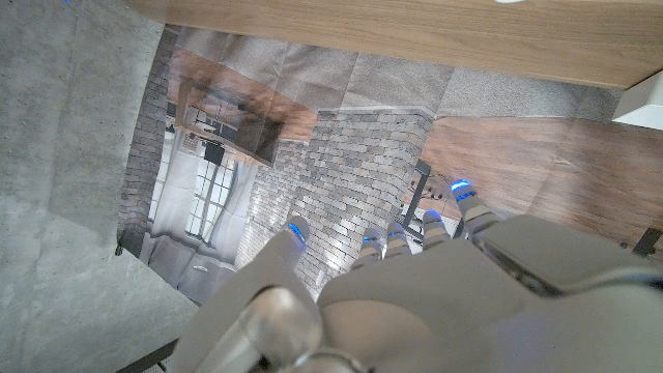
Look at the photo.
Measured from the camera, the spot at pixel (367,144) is 56.8 cm away.
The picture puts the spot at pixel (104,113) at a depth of 81.9 cm.
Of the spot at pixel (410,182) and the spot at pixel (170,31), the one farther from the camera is the spot at pixel (170,31).
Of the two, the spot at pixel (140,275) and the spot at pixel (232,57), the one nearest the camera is the spot at pixel (232,57).
